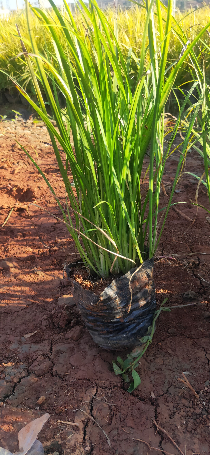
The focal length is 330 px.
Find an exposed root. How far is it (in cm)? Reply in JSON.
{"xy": [97, 424], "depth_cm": 53.4}
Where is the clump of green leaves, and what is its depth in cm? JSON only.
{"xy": [137, 354], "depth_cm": 58.9}
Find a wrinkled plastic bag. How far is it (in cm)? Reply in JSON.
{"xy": [116, 308], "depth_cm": 56.7}
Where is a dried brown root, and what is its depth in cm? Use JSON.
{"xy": [188, 385], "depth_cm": 54.6}
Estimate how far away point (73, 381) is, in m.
0.60
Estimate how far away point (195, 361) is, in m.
0.59
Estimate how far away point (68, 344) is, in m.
0.67
